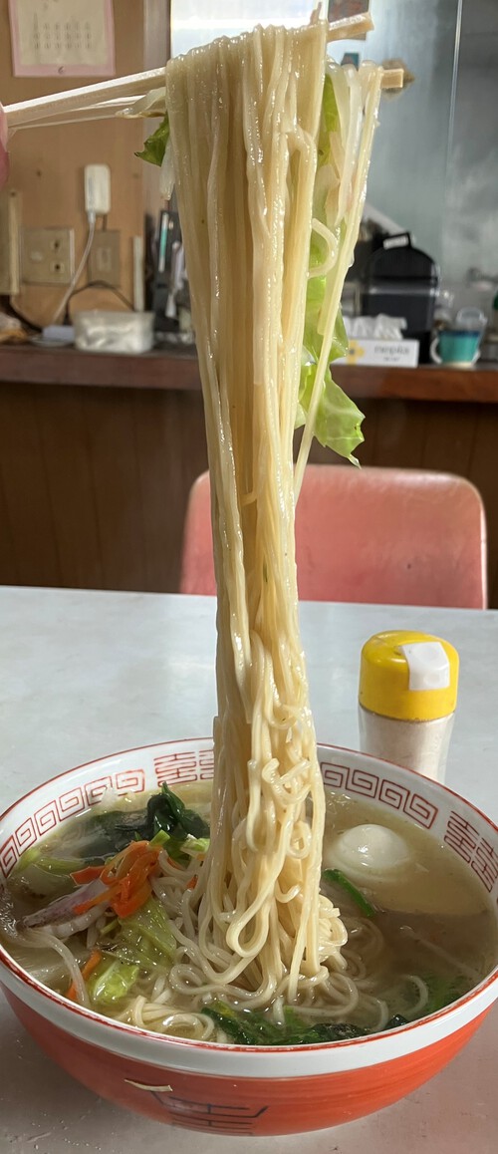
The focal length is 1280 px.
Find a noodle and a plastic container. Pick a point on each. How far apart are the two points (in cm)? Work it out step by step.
Noodle: pixel (256, 501), depth ≈ 52.7 cm
Plastic container: pixel (408, 700), depth ≈ 67.8 cm
Gap in the image plane ≈ 12.6 cm
Depth gap = 67.8 - 52.7 = 15.1 cm
Straight-line distance = √(gap in the image plane² + depth gap²) = √(12.6² + 15.1²) = 19.7 cm
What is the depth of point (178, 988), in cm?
53.1
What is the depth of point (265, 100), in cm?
49.7
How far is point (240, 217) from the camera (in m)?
0.51
